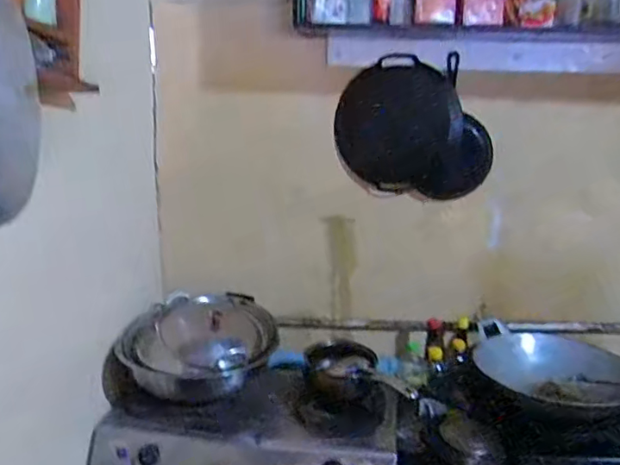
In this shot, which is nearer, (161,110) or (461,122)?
(461,122)

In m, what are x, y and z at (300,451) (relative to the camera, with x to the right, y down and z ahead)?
(-0.021, 0.499, 1.268)

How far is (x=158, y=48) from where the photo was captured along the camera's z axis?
159.0 centimetres

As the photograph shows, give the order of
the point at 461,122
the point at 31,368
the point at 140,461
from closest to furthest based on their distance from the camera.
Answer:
the point at 140,461
the point at 461,122
the point at 31,368

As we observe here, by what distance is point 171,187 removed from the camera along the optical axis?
1.67m

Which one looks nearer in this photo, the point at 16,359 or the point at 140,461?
the point at 140,461

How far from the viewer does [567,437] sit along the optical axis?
1.24m

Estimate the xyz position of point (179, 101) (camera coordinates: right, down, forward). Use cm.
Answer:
(-38.2, -38.5, 164.5)

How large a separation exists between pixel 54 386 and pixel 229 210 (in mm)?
713

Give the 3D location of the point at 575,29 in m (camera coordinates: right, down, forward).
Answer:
(0.632, -0.482, 1.306)

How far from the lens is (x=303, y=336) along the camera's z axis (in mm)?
1704

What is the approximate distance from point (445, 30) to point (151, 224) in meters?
0.99

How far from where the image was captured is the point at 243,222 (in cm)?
170.3

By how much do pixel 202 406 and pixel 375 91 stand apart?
3.073 feet

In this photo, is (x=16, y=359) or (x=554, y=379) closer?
(x=554, y=379)

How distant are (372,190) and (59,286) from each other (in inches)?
36.94

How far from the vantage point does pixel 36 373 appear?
159.5cm

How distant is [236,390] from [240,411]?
50 millimetres

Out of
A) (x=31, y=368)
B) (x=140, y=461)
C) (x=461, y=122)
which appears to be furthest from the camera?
(x=31, y=368)

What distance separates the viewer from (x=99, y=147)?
1571 mm

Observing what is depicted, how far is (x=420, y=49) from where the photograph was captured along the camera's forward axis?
1.44 metres

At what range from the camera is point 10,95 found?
25.64 inches

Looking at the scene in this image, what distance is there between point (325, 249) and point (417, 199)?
1.057ft
